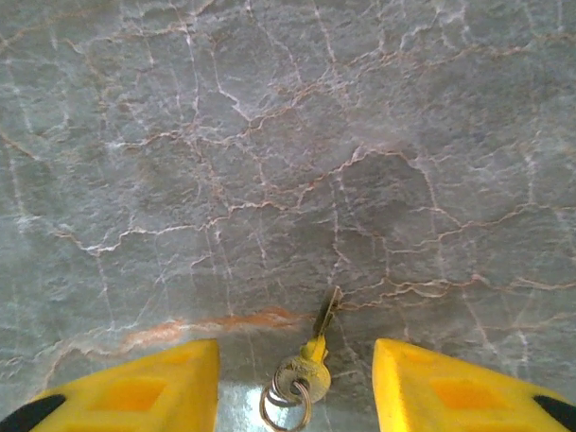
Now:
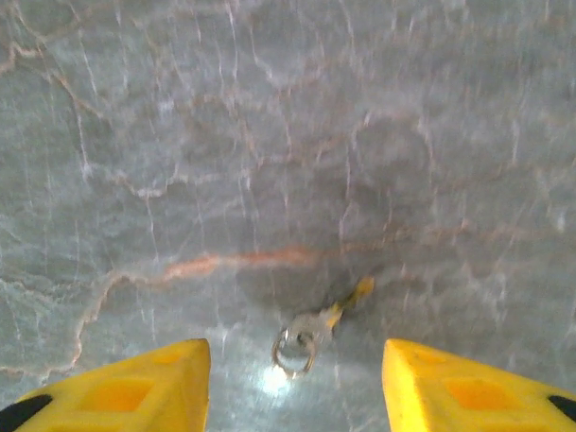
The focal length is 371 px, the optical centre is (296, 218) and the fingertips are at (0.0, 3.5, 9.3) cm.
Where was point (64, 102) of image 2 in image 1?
out of view
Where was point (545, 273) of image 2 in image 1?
[574, 331]
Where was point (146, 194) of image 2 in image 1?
[96, 249]
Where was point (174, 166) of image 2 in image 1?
[128, 216]
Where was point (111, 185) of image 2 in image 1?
[53, 240]
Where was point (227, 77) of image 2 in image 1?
[186, 110]
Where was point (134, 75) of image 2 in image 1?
[76, 109]
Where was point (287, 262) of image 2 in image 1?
[267, 327]
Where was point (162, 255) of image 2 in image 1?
[118, 322]
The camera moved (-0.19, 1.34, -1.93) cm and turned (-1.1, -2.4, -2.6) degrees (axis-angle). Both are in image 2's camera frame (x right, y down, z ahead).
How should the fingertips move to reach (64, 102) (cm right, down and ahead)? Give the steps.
In image 1: out of view, so can't triangulate
Depth by eye ~ 13.7 cm
Right of the camera = (x - centre x) * depth / focal length = (64 - 296) * 13.7 / 371 = -8.6 cm
Down from the camera = (y - centre y) * depth / focal length = (102 - 218) * 13.7 / 371 = -4.3 cm
From the fingertips = (right, down, depth) - fingertips = (-8.6, -4.3, 13.7) - (0.0, 3.5, 9.3) = (-8.6, -7.8, 4.4) cm
Between the fingers? no
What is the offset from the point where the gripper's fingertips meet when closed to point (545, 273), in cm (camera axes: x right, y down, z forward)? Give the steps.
In image 1: (574, 331)
Lens distortion: small
Corrected for the turn = (574, 331) rotated by (1.1, 2.4, 2.6) degrees = (592, 340)
Disparity in y = 340 - 273 = 67 px
Pixels from centre = 340 - 218 = 122 px
Depth = (focal length * move down - pixels from centre * move ahead) / disparity = (371 * 1.34 - 122 * (-1.93)) / 67 = (497.14 - (-235.46)) / 67 = 732.6 / 67 = 10.9 cm
Right of the camera = (x - centre x) * depth / focal length = (545 - 296) * 10.9 / 371 = 7.3 cm
Down from the camera = (y - centre y) * depth / focal length = (273 - 218) * 10.9 / 371 = 1.6 cm
From the fingertips = (right, down, depth) - fingertips = (7.3, 1.6, 10.9) - (0.0, 3.5, 9.3) = (7.3, -1.9, 1.6) cm
Between the fingers? no
